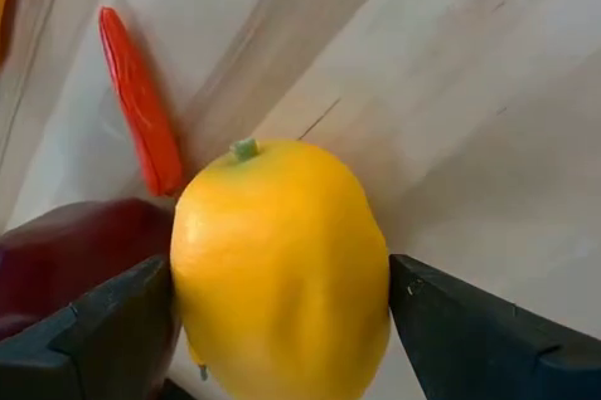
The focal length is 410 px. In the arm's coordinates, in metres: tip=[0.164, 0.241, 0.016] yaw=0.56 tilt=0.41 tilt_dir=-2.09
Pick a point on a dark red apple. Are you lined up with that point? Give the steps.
Dark red apple: at (30, 277)
Spot straight below the gripper: (284, 276)
Offset right in the picture ≈ -0.060 m
Offset up in the picture ≈ 0.004 m
Picture right, in the arm's axes = (cos(yaw), sin(yaw)) = (cos(0.56), sin(0.56)) = (0.847, 0.531)
Picture up, in the arm's axes = (-sin(yaw), cos(yaw)) = (-0.531, 0.847)
Move = offset right * picture right + offset up * picture up = -0.060 * (0.847, 0.531) + 0.004 * (-0.531, 0.847) = (-0.053, -0.028) m
New position = tip + move = (0.164, 0.241) + (-0.053, -0.028) = (0.111, 0.213) m
Distance to move = sqrt((-0.053)^2 + (-0.028)^2) = 0.060 m
Lined up (within 0.02 m)? 0.060 >= 0.02, so no
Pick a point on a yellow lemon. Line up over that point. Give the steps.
Yellow lemon: at (280, 277)
Spot straight below the gripper: (284, 276)
Offset right in the picture ≈ 0.005 m
Offset up in the picture ≈ 0.019 m
Picture right, in the arm's axes = (cos(yaw), sin(yaw)) = (cos(0.56), sin(0.56)) = (0.847, 0.531)
Picture up, in the arm's axes = (-sin(yaw), cos(yaw)) = (-0.531, 0.847)
Move = offset right * picture right + offset up * picture up = 0.005 * (0.847, 0.531) + 0.019 * (-0.531, 0.847) = (-0.006, 0.019) m
New position = tip + move = (0.164, 0.241) + (-0.006, 0.019) = (0.158, 0.260) m
Distance to move = sqrt((-0.006)^2 + 0.019^2) = 0.01992 m
Lined up before moving (within 0.02 m)? 0.01992 < 0.02, so yes
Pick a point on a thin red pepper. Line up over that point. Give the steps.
Thin red pepper: at (141, 101)
Spot straight below the gripper: (284, 276)
Offset right in the picture ≈ -0.049 m
Offset up in the picture ≈ 0.038 m
Picture right, in the arm's axes = (cos(yaw), sin(yaw)) = (cos(0.56), sin(0.56)) = (0.847, 0.531)
Picture up, in the arm's axes = (-sin(yaw), cos(yaw)) = (-0.531, 0.847)
Move = offset right * picture right + offset up * picture up = -0.049 * (0.847, 0.531) + 0.038 * (-0.531, 0.847) = (-0.062, 0.006) m
New position = tip + move = (0.164, 0.241) + (-0.062, 0.006) = (0.102, 0.247) m
Distance to move = sqrt((-0.062)^2 + 0.006^2) = 0.062 m
Lined up before moving (within 0.02 m)? 0.062 >= 0.02, so no
